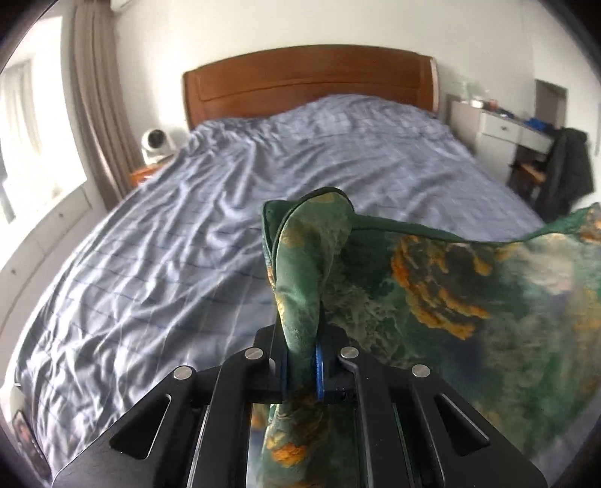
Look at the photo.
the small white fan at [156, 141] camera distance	147.8 cm
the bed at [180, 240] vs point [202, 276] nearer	Point [202, 276]
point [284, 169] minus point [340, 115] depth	-30.6 cm
